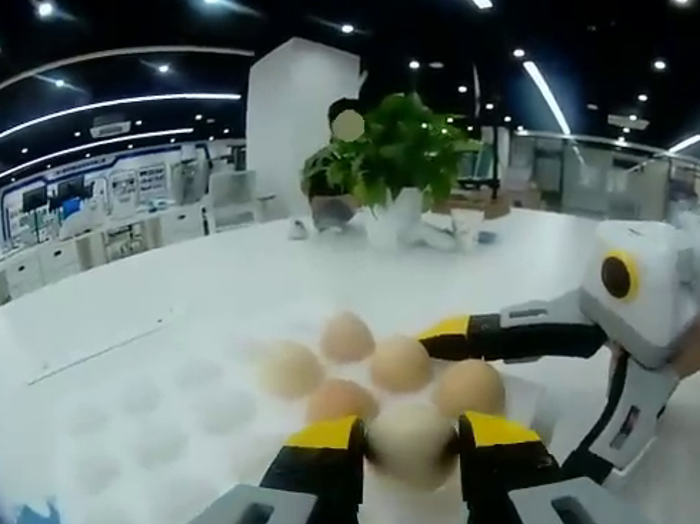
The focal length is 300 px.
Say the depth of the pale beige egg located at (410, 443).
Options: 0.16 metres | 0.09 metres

0.09 metres

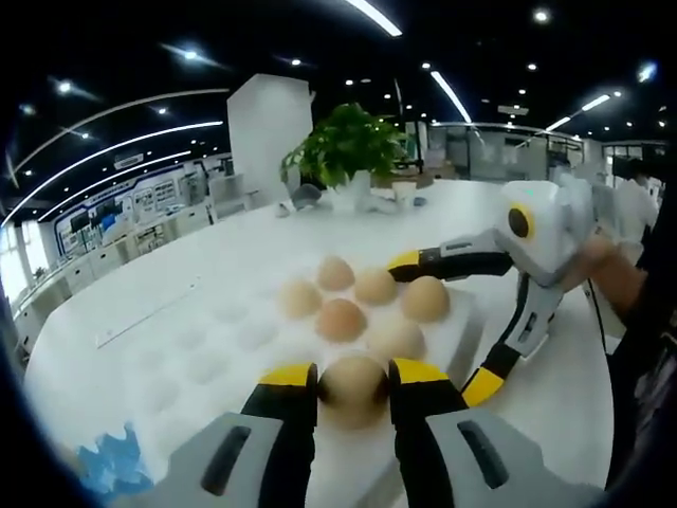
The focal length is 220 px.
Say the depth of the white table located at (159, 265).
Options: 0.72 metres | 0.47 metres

0.47 metres

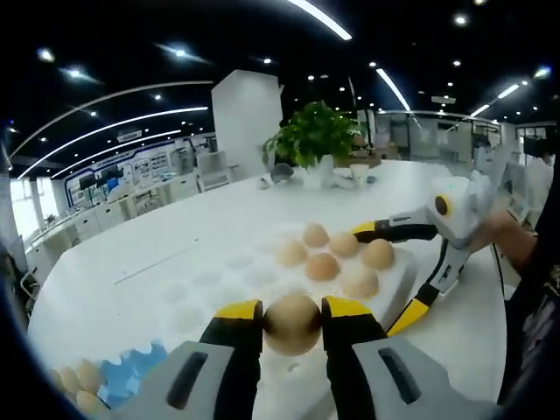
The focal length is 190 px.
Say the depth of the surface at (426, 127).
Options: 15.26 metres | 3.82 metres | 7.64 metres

3.82 metres

